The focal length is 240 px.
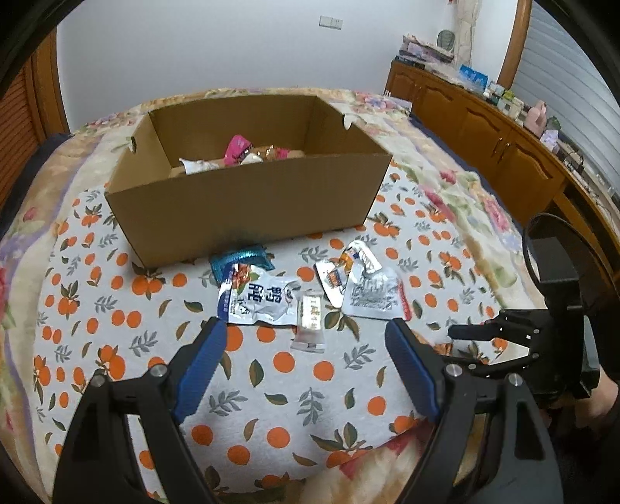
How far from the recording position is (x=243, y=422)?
0.573 ft

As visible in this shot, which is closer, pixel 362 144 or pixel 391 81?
pixel 362 144

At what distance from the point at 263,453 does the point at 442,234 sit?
41.7 centimetres

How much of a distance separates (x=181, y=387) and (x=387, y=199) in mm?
417

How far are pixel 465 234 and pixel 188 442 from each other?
54.7 cm

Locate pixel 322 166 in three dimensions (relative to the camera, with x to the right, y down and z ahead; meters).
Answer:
(0.015, -0.091, 0.228)

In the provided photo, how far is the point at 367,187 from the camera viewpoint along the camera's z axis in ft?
0.923

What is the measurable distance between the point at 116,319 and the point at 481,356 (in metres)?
0.467

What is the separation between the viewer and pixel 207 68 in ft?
3.624

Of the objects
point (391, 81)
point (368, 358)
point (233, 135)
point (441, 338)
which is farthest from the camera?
point (391, 81)

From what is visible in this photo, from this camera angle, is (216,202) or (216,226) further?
(216,226)

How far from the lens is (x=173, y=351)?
0.660 ft

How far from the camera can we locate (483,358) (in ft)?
0.789

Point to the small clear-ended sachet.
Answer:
[310,322]

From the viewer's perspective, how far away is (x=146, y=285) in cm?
23.8

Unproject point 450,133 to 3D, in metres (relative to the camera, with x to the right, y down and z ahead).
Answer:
(0.922, -0.799, 1.176)

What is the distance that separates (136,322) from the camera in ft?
0.683

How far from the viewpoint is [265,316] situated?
23.6 cm
